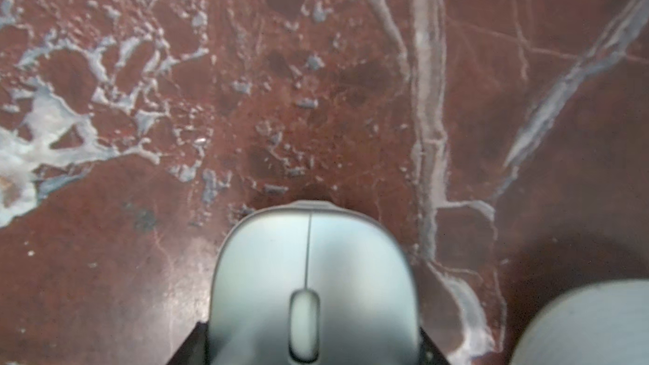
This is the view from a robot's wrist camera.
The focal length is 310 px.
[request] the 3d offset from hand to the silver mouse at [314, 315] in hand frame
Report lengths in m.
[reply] 0.002 m right, 0.021 m up and 0.008 m back.
